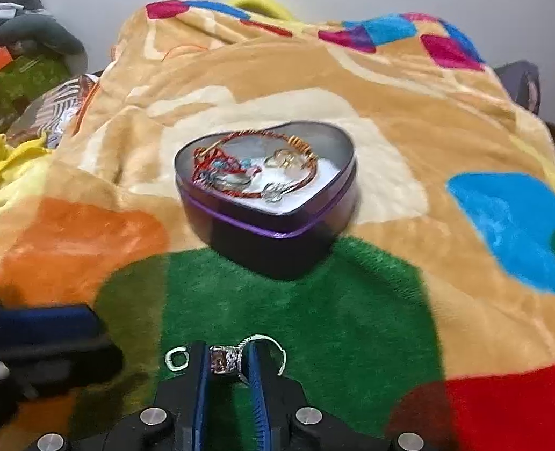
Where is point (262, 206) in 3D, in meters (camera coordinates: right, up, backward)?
(-0.006, 0.008, -0.140)

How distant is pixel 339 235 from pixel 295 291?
3.8 centimetres

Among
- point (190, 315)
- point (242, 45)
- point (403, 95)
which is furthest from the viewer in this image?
point (242, 45)

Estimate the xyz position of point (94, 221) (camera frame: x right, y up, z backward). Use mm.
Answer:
(-112, 5, -184)

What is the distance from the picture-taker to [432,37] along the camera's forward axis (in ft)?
1.739

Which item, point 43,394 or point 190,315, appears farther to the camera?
point 190,315

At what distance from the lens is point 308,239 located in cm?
14.1

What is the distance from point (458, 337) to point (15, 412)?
6.29 inches

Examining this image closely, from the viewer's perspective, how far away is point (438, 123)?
24.2 centimetres

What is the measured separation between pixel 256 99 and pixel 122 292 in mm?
205

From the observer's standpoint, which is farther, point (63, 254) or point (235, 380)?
point (63, 254)

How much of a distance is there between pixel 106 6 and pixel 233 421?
1737 millimetres

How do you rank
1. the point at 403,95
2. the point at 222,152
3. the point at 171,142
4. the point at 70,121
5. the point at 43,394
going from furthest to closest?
the point at 70,121 → the point at 403,95 → the point at 171,142 → the point at 222,152 → the point at 43,394

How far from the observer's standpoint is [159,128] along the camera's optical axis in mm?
266

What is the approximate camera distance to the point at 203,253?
0.168 meters

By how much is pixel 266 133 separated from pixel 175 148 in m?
0.087

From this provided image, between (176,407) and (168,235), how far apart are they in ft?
0.385

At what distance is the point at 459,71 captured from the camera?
490 millimetres

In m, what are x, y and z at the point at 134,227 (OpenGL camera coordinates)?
(-0.085, 0.000, -0.185)

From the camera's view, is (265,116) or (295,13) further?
(295,13)

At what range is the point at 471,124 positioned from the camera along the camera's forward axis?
243 millimetres

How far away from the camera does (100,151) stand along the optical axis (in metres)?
0.247

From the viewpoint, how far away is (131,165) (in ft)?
0.775
